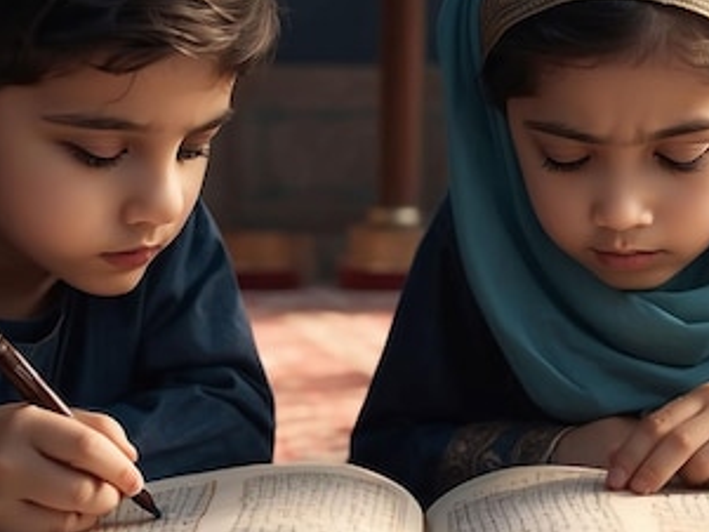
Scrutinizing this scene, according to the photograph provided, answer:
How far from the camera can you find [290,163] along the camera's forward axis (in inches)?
321

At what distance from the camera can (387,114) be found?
7184 mm

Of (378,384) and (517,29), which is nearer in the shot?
(517,29)

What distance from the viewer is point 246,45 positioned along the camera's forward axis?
4.79 ft

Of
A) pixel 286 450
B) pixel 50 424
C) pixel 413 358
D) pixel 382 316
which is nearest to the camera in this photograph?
pixel 50 424

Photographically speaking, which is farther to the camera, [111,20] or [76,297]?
[76,297]

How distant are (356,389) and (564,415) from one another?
176cm

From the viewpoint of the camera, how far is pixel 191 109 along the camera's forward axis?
141cm

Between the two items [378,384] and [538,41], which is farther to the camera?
[378,384]

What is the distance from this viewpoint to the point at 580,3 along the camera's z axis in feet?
4.61

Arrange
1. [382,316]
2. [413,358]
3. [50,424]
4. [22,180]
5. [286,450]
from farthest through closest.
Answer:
1. [382,316]
2. [286,450]
3. [413,358]
4. [22,180]
5. [50,424]

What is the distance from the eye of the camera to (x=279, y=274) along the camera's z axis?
7173 mm

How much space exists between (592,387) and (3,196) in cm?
60

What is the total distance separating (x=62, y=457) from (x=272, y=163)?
6973mm

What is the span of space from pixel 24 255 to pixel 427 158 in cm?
663

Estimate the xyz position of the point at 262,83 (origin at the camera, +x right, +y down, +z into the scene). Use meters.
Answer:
(-0.46, -0.92, 8.06)

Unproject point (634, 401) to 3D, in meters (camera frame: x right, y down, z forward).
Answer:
(0.28, 0.14, 1.61)

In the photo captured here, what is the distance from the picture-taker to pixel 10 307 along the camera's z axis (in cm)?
170

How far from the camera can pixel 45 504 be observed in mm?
1206

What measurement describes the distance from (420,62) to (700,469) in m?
5.98

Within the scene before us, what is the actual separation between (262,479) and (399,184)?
5.95 metres

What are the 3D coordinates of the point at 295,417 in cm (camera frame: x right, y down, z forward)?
(-11, 28, 291)

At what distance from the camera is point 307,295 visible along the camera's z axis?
22.3 ft
